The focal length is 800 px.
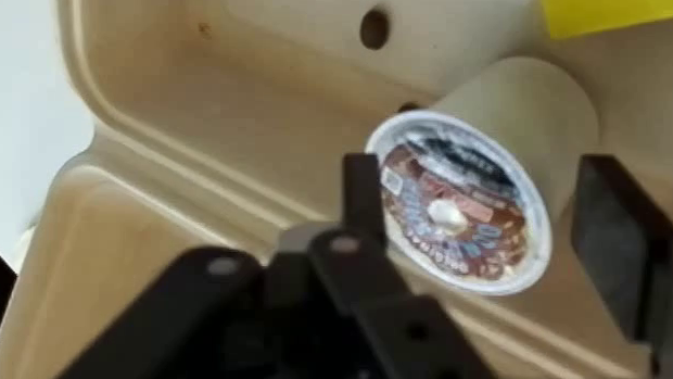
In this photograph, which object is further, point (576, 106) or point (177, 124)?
point (177, 124)

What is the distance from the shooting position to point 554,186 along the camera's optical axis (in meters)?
0.183

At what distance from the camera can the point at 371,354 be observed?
9.4cm

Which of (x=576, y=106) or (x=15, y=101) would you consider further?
(x=15, y=101)

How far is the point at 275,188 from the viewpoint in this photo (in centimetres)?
23.3

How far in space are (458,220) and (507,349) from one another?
0.037 m

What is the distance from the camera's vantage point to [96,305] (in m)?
0.295

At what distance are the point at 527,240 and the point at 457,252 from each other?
0.020 meters

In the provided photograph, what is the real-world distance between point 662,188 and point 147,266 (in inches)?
6.95

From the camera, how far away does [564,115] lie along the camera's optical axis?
0.644 feet

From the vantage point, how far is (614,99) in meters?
0.203

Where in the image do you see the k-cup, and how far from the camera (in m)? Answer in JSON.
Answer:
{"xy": [480, 180], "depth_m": 0.183}

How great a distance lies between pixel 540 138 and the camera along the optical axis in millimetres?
185

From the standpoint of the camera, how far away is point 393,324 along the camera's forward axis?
0.327 feet

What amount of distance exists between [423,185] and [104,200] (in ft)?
0.449

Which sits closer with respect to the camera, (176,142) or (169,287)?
(169,287)

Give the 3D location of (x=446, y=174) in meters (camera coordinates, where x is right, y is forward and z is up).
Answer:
(0.026, 0.187, 0.004)

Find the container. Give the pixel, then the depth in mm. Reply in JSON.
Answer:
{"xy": [281, 83], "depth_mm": 267}

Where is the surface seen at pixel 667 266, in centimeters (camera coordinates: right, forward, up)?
(5.4, 13.2, -1.2)
